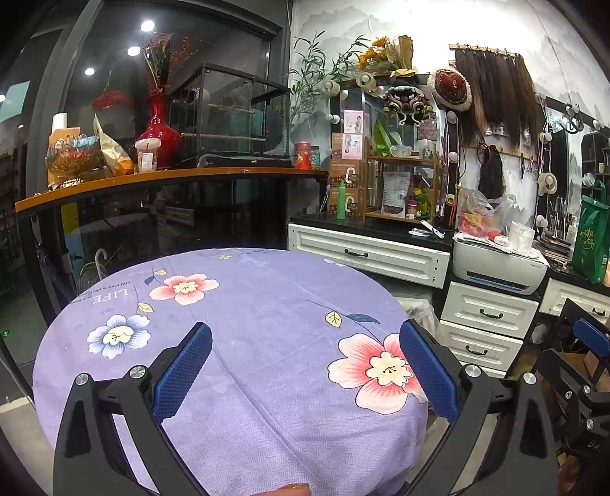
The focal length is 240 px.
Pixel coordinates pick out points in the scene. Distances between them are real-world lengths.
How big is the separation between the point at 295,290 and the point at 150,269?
0.435m

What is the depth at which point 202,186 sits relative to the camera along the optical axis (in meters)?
2.056

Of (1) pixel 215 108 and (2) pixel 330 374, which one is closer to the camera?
(2) pixel 330 374

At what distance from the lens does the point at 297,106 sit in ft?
4.431

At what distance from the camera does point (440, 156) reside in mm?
967

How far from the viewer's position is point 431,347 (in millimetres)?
82

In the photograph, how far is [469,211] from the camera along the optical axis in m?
0.742

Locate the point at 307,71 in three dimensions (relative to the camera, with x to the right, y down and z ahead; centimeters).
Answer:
(0.8, -124.0, 120.9)

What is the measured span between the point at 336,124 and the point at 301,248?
790 millimetres

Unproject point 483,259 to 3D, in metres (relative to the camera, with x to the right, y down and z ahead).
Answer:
(0.628, 0.010, 0.656)

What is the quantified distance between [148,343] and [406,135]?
1.361m

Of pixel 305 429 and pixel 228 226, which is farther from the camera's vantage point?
pixel 228 226

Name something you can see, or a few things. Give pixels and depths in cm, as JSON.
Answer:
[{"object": "wooden shelf", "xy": [171, 179], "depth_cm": 67.7}, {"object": "purple flowered cloth", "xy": [244, 343], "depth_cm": 32.8}, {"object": "red vase", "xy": [158, 129], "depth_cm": 78.9}]

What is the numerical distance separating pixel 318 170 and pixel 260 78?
25.25 inches

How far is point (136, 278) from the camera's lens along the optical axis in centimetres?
51.1

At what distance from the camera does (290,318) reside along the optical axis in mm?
398

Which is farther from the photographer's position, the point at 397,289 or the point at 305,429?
the point at 397,289

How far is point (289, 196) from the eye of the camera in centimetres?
169.6
